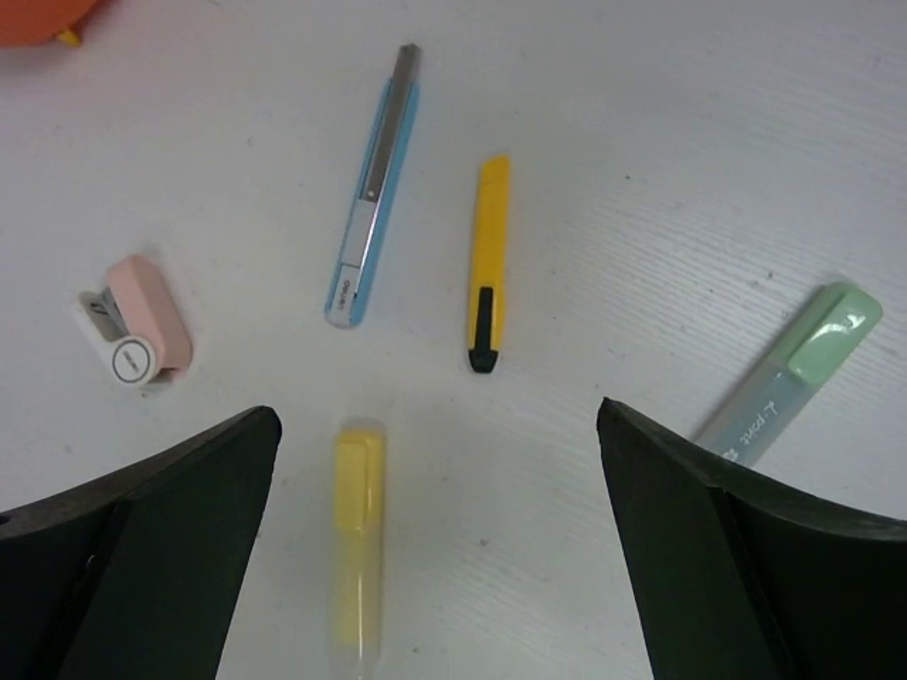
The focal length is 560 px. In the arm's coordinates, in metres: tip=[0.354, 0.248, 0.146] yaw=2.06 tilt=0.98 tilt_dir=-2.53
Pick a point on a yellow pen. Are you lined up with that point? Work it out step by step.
Yellow pen: at (488, 262)
Where the gripper would land if lowered straight down: (491, 407)
Error right in the picture ≈ 0.001 m
Error up in the picture ≈ 0.068 m
Picture right, in the arm's axes = (cos(yaw), sin(yaw)) = (cos(2.06), sin(2.06)) = (-0.470, 0.883)
Picture up, in the arm's axes = (-sin(yaw), cos(yaw)) = (-0.883, -0.470)
Move = error right × picture right + error up × picture up = 0.001 × (-0.470, 0.883) + 0.068 × (-0.883, -0.470) = (-0.061, -0.031) m
Target = tip + move = (0.354, 0.248) + (-0.061, -0.031) = (0.293, 0.217) m
Length of the move = √((-0.061)² + (-0.031)²) = 0.068 m
Lined up (within 0.02 m)? 0.068 ≥ 0.02, so no
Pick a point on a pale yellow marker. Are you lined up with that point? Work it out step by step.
Pale yellow marker: at (357, 546)
Where the gripper would land if lowered straight down: (491, 407)
Error right in the picture ≈ -0.065 m
Error up in the picture ≈ -0.064 m
Picture right, in the arm's axes = (cos(yaw), sin(yaw)) = (cos(2.06), sin(2.06)) = (-0.470, 0.883)
Picture up, in the arm's axes = (-sin(yaw), cos(yaw)) = (-0.883, -0.470)
Move = error right × picture right + error up × picture up = -0.065 × (-0.470, 0.883) + (-0.064) × (-0.883, -0.470) = (0.087, -0.027) m
Target = tip + move = (0.354, 0.248) + (0.087, -0.027) = (0.441, 0.221) m
Length of the move = √(0.087² + (-0.027)²) = 0.091 m
Lined up (within 0.02 m)? 0.091 ≥ 0.02, so no
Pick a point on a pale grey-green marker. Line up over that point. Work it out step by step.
Pale grey-green marker: at (780, 377)
Where the gripper would land if lowered straight down: (491, 407)
Error right in the picture ≈ 0.125 m
Error up in the picture ≈ 0.012 m
Picture right, in the arm's axes = (cos(yaw), sin(yaw)) = (cos(2.06), sin(2.06)) = (-0.470, 0.883)
Picture up, in the arm's axes = (-sin(yaw), cos(yaw)) = (-0.883, -0.470)
Move = error right × picture right + error up × picture up = 0.125 × (-0.470, 0.883) + 0.012 × (-0.883, -0.470) = (-0.069, 0.105) m
Target = tip + move = (0.354, 0.248) + (-0.069, 0.105) = (0.285, 0.353) m
Length of the move = √((-0.069)² + 0.105²) = 0.126 m
Lined up before moving (within 0.02 m)? 0.126 ≥ 0.02, so no
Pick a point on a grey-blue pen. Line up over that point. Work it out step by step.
Grey-blue pen: at (372, 199)
Where the gripper would land if lowered straight down: (491, 407)
Error right in the picture ≈ -0.055 m
Error up in the picture ≈ 0.102 m
Picture right, in the arm's axes = (cos(yaw), sin(yaw)) = (cos(2.06), sin(2.06)) = (-0.470, 0.883)
Picture up, in the arm's axes = (-sin(yaw), cos(yaw)) = (-0.883, -0.470)
Move = error right × picture right + error up × picture up = -0.055 × (-0.470, 0.883) + 0.102 × (-0.883, -0.470) = (-0.064, -0.097) m
Target = tip + move = (0.354, 0.248) + (-0.064, -0.097) = (0.290, 0.151) m
Length of the move = √((-0.064)² + (-0.097)²) = 0.116 m
Lined up before moving (within 0.02 m)? 0.116 ≥ 0.02, so no
